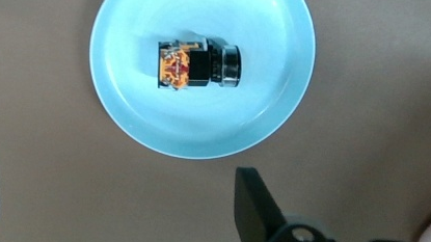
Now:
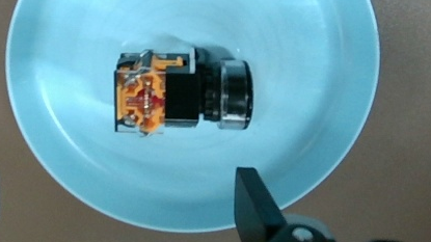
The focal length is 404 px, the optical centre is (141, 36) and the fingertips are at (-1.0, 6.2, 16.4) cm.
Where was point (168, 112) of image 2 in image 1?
[190, 75]
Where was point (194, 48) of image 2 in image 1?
[205, 37]
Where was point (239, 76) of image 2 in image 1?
[233, 54]
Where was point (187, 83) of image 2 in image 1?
[202, 57]
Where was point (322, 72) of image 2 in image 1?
[282, 54]
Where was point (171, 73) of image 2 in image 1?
[193, 50]
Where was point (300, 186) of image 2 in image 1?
[268, 129]
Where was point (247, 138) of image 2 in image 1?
[237, 97]
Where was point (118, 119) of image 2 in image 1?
[160, 80]
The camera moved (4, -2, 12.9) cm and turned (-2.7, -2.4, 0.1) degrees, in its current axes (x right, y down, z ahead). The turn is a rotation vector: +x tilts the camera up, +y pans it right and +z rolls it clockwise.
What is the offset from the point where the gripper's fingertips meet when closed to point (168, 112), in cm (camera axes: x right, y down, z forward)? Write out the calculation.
Match in image 1: (190, 75)
Lens distortion: small
Corrected for the turn = (190, 75) rotated by (2.7, 2.4, -0.1) degrees = (207, 56)
Shift in y = 56 - 112 = -56 px
Pixels from centre = 56 - 36 = 20 px
Depth = (focal length × move down - pixels from centre × move ahead) / shift = (404 × (-2) - 20 × 12.9) / (-56) = (-808 - 258) / (-56) = -1066 / (-56) = 19.0 cm
Right of the camera = (x - centre x) × depth / focal length = (168 - 141) × 19.0 / 404 = 1.3 cm
Down from the camera = (y - centre y) × depth / focal length = (112 - 36) × 19.0 / 404 = 3.6 cm
From the fingertips = (right, down, depth) - fingertips = (1.3, 3.6, 19.0) - (-1.0, 6.2, 16.4) = (2.3, -2.6, 2.6) cm
Is that point where the fingertips would close? no
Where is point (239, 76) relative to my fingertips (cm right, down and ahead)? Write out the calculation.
Match in image 1: (233, 54)
Lens distortion: small
Corrected for the turn = (233, 54) rotated by (2.7, 2.4, -0.1) degrees = (251, 35)
Shift in y = 35 - 76 = -41 px
Pixels from centre = 35 - 36 = -1 px
Depth = (focal length × move down - pixels from centre × move ahead) / shift = (404 × (-2) - (-1) × 12.9) / (-41) = (-808 - (-12.9)) / (-41) = -795.1 / (-41) = 19.4 cm
Right of the camera = (x - centre x) × depth / focal length = (239 - 141) × 19.4 / 404 = 4.7 cm
Down from the camera = (y - centre y) × depth / focal length = (76 - 36) × 19.4 / 404 = 1.9 cm
From the fingertips = (right, down, depth) - fingertips = (4.7, 1.9, 19.4) - (-1.0, 6.2, 16.4) = (5.7, -4.3, 3.0) cm
Is that point where the fingertips would close? no
